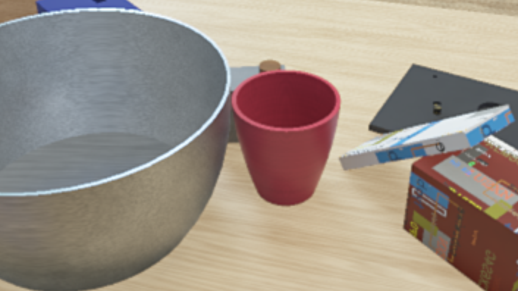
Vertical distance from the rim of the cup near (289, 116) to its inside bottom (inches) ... 3.6
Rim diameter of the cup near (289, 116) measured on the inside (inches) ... 3.2
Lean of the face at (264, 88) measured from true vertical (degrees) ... 5
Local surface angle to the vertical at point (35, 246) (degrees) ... 7
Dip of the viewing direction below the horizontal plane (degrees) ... 38
